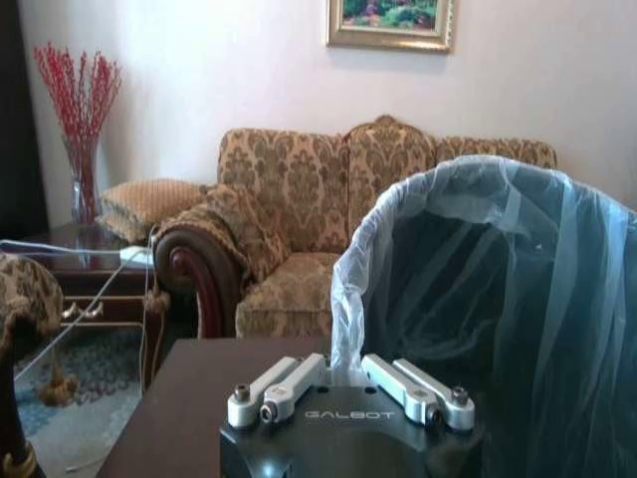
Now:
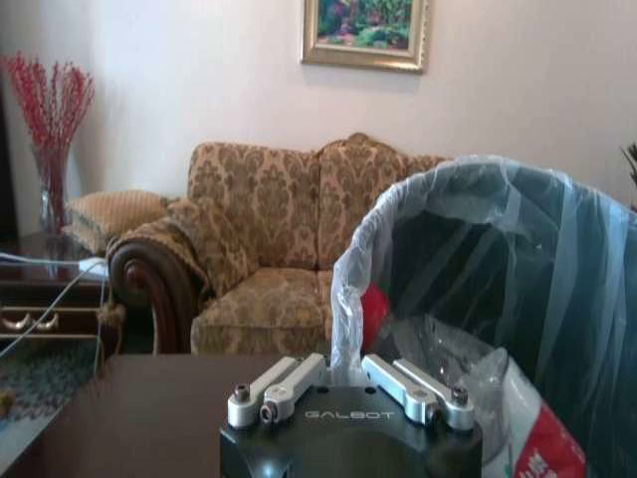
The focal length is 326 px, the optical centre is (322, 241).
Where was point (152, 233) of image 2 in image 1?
[195, 220]
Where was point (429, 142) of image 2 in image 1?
[455, 123]
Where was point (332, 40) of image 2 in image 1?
[358, 21]
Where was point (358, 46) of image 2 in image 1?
[384, 26]
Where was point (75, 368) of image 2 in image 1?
[112, 356]
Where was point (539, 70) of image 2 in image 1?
[568, 45]
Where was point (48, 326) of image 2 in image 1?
[94, 314]
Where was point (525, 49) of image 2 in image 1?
[553, 24]
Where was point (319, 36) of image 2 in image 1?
[345, 17]
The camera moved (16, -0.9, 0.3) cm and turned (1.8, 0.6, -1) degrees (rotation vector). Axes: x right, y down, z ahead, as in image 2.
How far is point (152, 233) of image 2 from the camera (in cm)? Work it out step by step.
Match in image 1: (195, 220)
Lens distortion: small
Corrected for the turn = (195, 220) rotated by (-1.8, -0.6, 1) degrees = (192, 228)
Disparity in x = 192 - 152 = 40 px
Pixels from centre = 192 - 322 = -130 px
Depth = (focal length * move right - pixels from centre * move ahead) / disparity = (326 * 16 - (-130) * 0.3) / 40 = (5216 - (-39)) / 40 = 5255 / 40 = 131.4 cm
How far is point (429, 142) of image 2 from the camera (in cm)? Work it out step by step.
Match in image 1: (455, 123)
Lens distortion: small, but non-square pixels can throw off triangulation
Depth: about 223.5 cm
